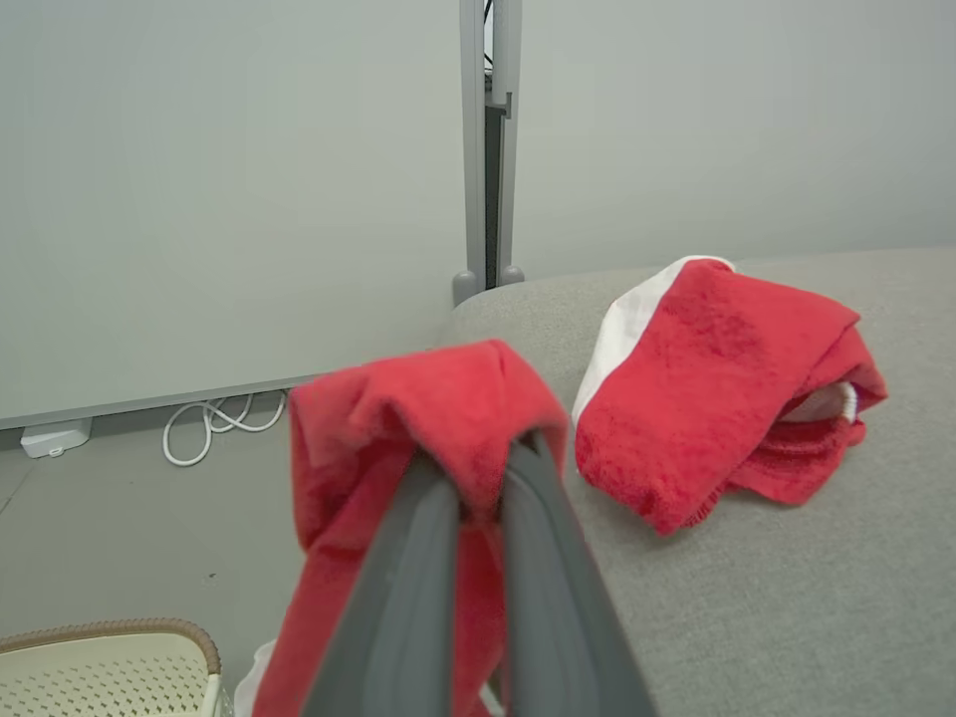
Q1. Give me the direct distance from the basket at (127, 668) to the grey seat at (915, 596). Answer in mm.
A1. About 593 millimeters.

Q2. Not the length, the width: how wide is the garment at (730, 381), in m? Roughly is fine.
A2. About 0.14 meters.

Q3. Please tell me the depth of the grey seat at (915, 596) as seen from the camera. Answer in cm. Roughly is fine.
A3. About 22 centimeters.

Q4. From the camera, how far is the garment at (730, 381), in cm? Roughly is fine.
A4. About 23 centimeters.

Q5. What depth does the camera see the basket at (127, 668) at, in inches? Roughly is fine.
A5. About 17 inches.

